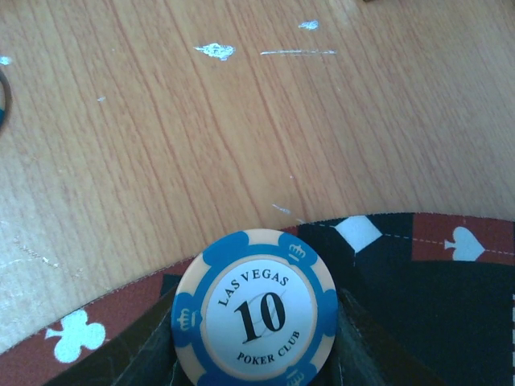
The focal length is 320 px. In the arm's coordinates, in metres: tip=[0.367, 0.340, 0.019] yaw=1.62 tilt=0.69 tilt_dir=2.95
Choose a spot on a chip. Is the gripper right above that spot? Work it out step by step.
Chip: at (254, 309)
Spot straight below the gripper: (262, 298)
Error right in the picture ≈ -0.007 m
Error up in the picture ≈ 0.002 m
Picture right, in the arm's axes = (cos(yaw), sin(yaw)) = (cos(1.62), sin(1.62)) = (-0.049, 0.999)
Picture up, in the arm's axes = (-sin(yaw), cos(yaw)) = (-0.999, -0.049)
Move = error right × picture right + error up × picture up = -0.007 × (-0.049, 0.999) + 0.002 × (-0.999, -0.049) = (-0.002, -0.007) m
Target = tip + move = (0.367, 0.340) + (-0.002, -0.007) = (0.365, 0.333) m
Distance to move = √((-0.002)² + (-0.007)²) = 0.007 m
Lined up (within 0.02 m)? 0.007 < 0.02, so yes
